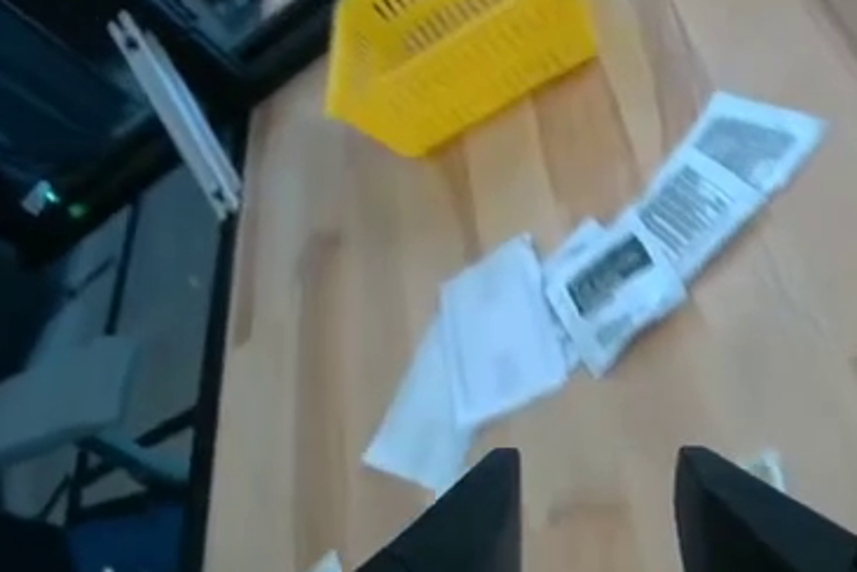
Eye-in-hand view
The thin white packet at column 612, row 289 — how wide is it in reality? 4.9 centimetres
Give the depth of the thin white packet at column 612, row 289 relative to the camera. 31.1 centimetres
